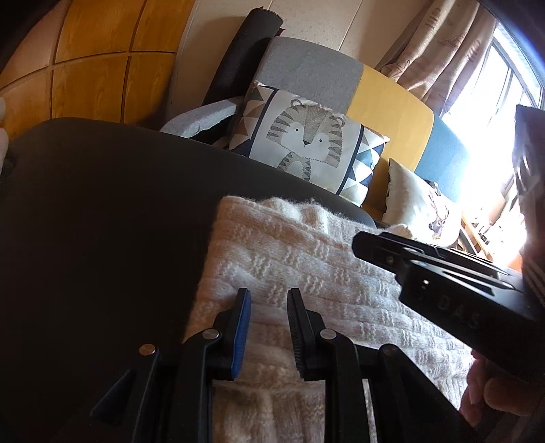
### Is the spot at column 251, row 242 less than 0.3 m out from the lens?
yes

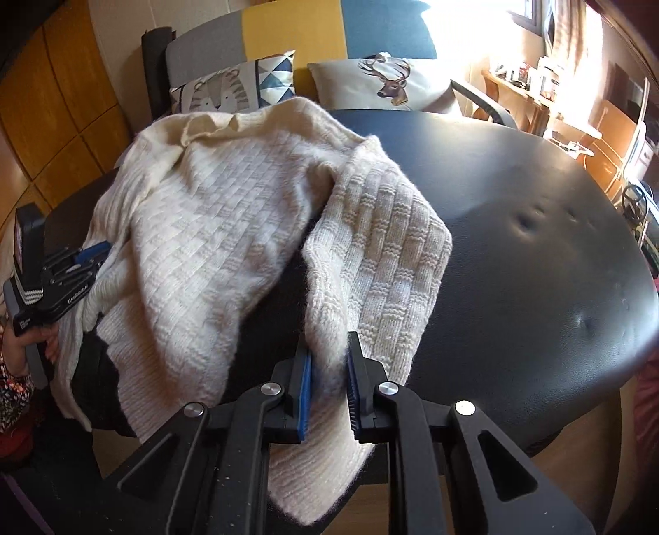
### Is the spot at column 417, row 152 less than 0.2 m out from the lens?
no

